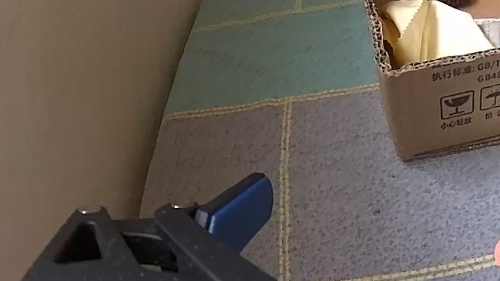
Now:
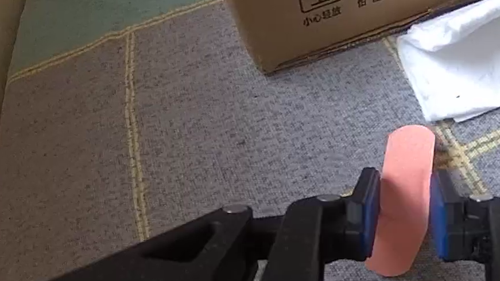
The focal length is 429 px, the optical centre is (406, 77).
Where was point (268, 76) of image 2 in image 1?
[405, 162]
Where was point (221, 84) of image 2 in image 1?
[366, 161]
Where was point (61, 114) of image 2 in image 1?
[218, 158]
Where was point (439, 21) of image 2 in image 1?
out of view
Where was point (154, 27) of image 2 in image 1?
[309, 102]
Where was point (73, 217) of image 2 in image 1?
hidden
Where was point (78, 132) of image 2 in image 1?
[234, 176]
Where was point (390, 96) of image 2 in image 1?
out of view
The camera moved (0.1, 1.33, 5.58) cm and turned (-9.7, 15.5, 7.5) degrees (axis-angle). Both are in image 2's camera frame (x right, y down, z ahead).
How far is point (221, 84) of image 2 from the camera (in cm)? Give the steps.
Match in image 1: (366, 161)
Lens distortion: too large to triangulate
Estimated depth ~ 20.8 cm
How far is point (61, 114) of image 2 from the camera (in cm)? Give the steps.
Match in image 1: (218, 158)
Lens distortion: too large to triangulate
Estimated depth ~ 18.9 cm
